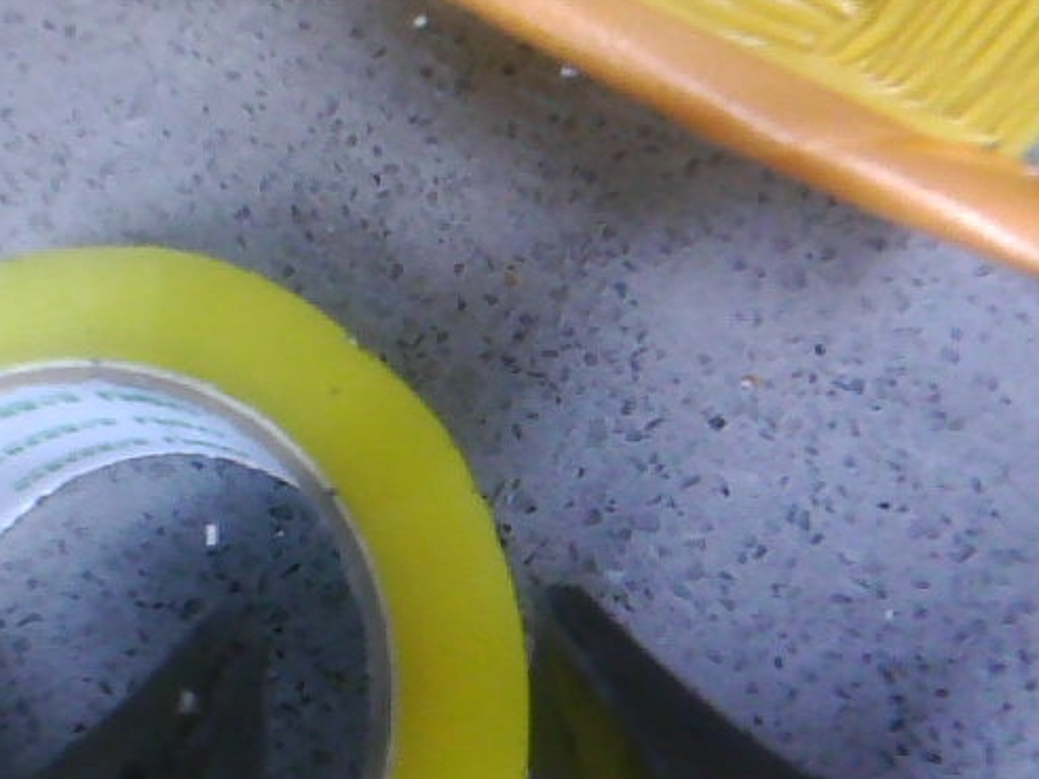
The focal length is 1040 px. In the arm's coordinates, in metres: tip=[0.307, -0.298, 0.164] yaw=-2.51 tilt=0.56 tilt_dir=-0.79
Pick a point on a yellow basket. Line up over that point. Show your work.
Yellow basket: pixel (951, 60)
Where the gripper would land: (384, 716)
Error right in the picture ~ 0.065 m
Error up in the picture ~ 0.077 m
Picture right, in the arm's axes = (cos(yaw), sin(yaw)) = (cos(-2.51), sin(-2.51)) = (-0.807, -0.590)
Picture up, in the arm's axes = (-sin(yaw), cos(yaw)) = (0.590, -0.807)
Move = error right * picture right + error up * picture up = 0.065 * (-0.807, -0.590) + 0.077 * (0.590, -0.807) = (-0.007, -0.100) m
Target = tip + move = (0.307, -0.298) + (-0.007, -0.100) = (0.300, -0.398) m
Length of the move = sqrt((-0.007)**2 + (-0.100)**2) = 0.100 m
Lined up already (within 0.02 m)? 0.100 >= 0.02, so no
